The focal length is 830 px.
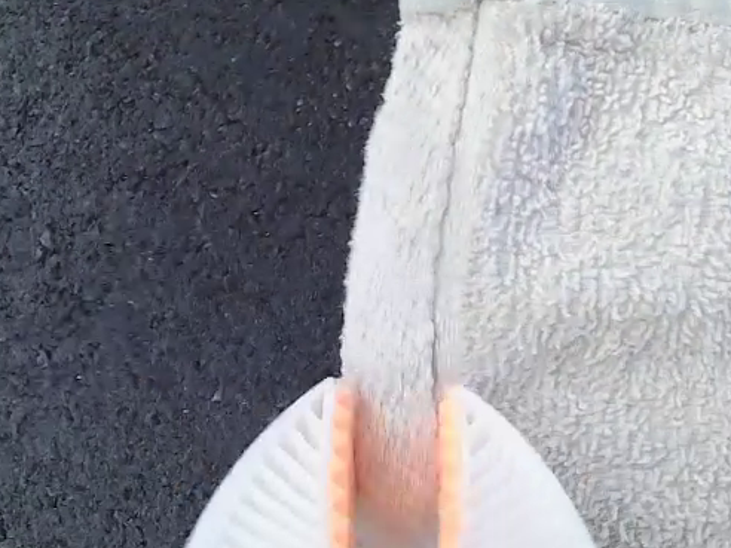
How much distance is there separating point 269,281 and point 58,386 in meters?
0.035

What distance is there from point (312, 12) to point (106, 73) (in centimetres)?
3.3

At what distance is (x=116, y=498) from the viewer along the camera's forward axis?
0.353 ft

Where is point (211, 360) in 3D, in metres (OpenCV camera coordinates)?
(-0.021, 0.012, 0.111)

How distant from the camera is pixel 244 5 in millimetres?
119

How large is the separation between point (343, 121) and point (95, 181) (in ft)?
0.124

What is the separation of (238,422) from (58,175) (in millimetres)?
46

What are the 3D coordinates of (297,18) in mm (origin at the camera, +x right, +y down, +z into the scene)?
(-10, -38, 118)

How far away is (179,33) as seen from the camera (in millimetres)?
118

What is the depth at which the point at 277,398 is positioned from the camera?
0.110 m

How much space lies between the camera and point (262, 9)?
0.118m

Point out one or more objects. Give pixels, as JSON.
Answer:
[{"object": "towel", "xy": [599, 219]}]

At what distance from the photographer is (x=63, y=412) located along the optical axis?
0.109 meters

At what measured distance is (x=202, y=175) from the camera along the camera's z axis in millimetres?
114

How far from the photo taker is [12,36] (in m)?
0.119
